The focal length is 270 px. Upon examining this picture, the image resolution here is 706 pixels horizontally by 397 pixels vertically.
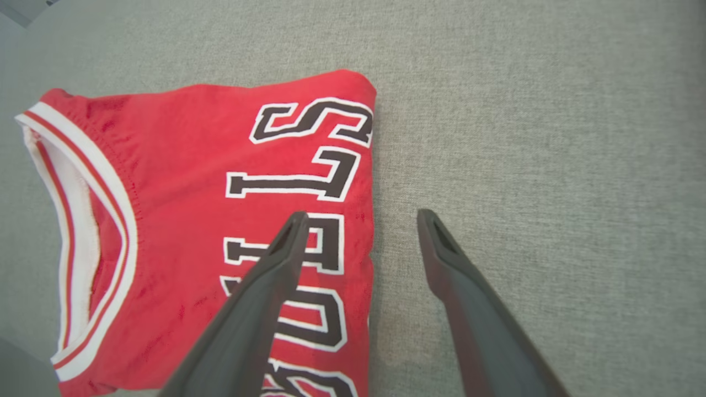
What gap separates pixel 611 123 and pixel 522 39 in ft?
0.223

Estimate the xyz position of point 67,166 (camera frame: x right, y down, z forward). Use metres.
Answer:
(-0.177, -0.020, 0.164)

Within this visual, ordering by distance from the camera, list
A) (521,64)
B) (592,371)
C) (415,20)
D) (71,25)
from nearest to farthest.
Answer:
(592,371) → (521,64) → (415,20) → (71,25)

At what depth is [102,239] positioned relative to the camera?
0.168 meters

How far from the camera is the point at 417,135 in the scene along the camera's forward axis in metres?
0.155

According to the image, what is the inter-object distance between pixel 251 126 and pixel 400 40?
11.2 cm

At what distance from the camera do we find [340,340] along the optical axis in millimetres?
115

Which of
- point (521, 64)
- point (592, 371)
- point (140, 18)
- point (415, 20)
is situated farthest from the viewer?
point (140, 18)

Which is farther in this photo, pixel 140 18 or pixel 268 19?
pixel 140 18

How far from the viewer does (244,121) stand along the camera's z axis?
14.5 centimetres

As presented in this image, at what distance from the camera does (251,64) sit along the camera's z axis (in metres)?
0.202

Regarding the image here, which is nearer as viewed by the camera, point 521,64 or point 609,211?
point 609,211

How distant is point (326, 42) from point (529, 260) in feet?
0.599

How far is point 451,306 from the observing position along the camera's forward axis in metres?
0.078

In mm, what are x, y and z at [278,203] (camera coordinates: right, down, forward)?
(-34, 3, 129)

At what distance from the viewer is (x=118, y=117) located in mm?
155

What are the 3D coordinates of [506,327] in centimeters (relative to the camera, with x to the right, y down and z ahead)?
(3.7, 3.1, 6.3)

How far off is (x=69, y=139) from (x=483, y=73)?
239mm

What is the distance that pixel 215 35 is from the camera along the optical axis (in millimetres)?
225

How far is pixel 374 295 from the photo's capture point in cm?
14.1

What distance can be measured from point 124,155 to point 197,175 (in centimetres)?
4.8

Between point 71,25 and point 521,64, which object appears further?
point 71,25
